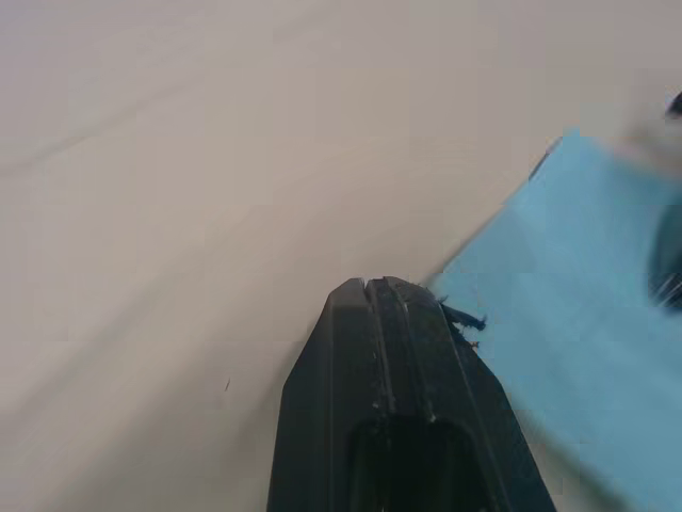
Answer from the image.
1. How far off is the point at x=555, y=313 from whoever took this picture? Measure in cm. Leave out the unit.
10.3
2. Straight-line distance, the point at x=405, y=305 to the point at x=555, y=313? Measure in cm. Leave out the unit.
5.3
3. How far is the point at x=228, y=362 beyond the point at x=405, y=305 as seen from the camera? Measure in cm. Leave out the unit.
2.4
